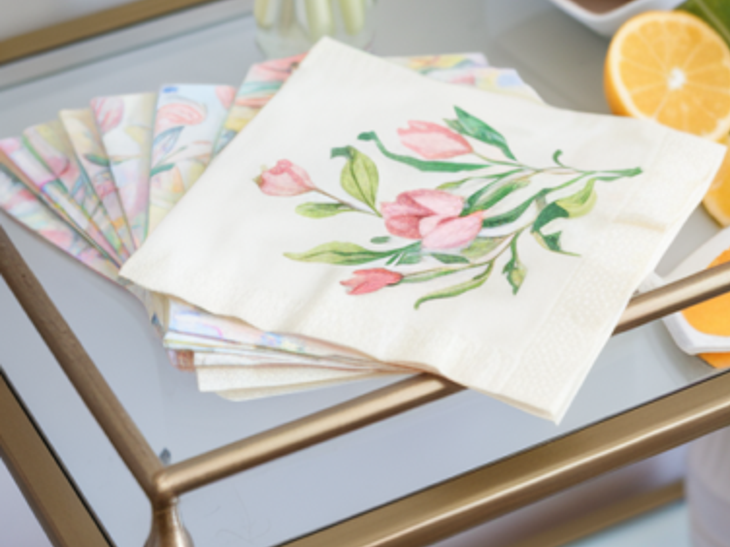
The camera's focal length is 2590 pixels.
Camera-to-point x=195, y=130 range?
1. 24.2 cm
2. 48.6 cm
3. 97.7 cm
4. 12.0 cm
3. 97.7 cm

What distance is point x=575, y=49 from the camera at?
1. 70.8 cm
2. 168.1 cm
3. 258.9 cm
4. 109.1 cm
4. 109.1 cm

Distance of the floral printed napkin at x=428, y=225 from the lens?
1. 91.5 cm
2. 158.7 cm
3. 52.7 cm
4. 30.4 cm
1. 91.5 cm

Given 40 cm, is point x=197, y=107 nearer the camera than that?
1. Yes
2. No
2. No

What's the as-the-crow-flies distance from the floral printed napkin at x=428, y=225 to point x=197, y=107?
1. 59.6 cm
2. 27.4 cm
3. 12.6 cm
3. 12.6 cm

Could you estimate how far point x=296, y=255 is from the camera?
1. 197.1 cm
2. 90.4 cm
3. 291.0 cm
4. 133.4 cm
2. 90.4 cm

how far is point x=296, y=255 from point x=575, y=49 in real life
1. 11.8 cm
2. 6.1 cm
3. 22.6 cm
4. 43.6 cm
3. 22.6 cm

